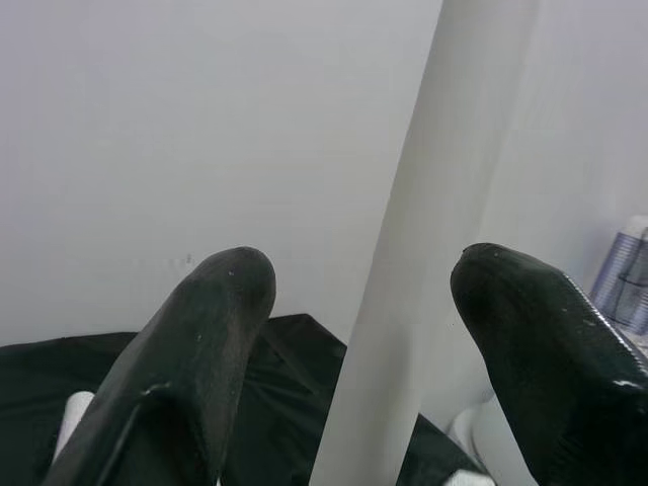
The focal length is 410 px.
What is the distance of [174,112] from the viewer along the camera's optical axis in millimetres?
443

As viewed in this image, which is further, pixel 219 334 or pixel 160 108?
pixel 160 108

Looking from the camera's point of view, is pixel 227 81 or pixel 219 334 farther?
pixel 227 81

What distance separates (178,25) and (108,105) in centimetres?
10.7

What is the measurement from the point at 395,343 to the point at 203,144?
16.58 inches

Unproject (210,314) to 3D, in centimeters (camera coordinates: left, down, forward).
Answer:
(1.9, 1.2, 6.6)

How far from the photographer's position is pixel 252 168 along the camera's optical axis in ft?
1.717

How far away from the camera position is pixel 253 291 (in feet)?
0.278

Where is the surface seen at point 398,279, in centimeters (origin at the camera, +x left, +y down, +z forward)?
(-1.9, 1.0, 11.2)

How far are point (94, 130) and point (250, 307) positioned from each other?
406mm

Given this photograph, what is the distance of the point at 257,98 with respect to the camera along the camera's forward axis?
49.1 cm

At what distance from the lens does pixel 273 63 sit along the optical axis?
48.4 centimetres

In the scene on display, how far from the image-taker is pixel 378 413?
0.374 feet

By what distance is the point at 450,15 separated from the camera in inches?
4.20

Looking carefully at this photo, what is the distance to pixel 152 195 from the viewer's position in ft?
1.518

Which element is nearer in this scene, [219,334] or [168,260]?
[219,334]

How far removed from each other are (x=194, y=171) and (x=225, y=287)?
17.24 inches

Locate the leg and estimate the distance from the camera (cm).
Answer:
(424, 264), 11.1 cm
